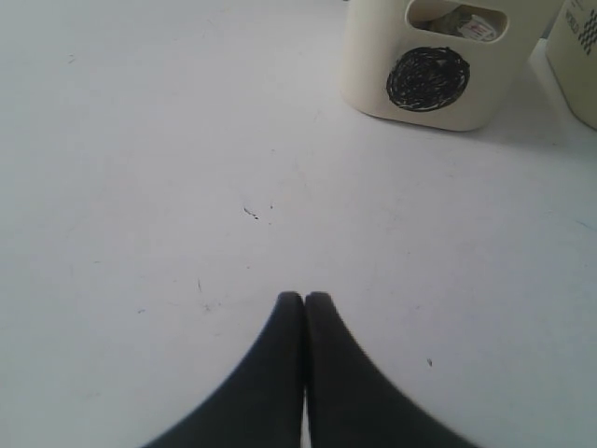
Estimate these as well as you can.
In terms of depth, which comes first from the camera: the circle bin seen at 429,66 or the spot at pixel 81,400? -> the spot at pixel 81,400
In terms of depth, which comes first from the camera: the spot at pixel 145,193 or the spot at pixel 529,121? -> the spot at pixel 145,193
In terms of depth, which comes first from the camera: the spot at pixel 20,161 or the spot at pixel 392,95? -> the spot at pixel 20,161
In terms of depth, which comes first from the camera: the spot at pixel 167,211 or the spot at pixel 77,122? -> the spot at pixel 167,211
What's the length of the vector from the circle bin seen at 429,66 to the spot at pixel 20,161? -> ~0.302 m
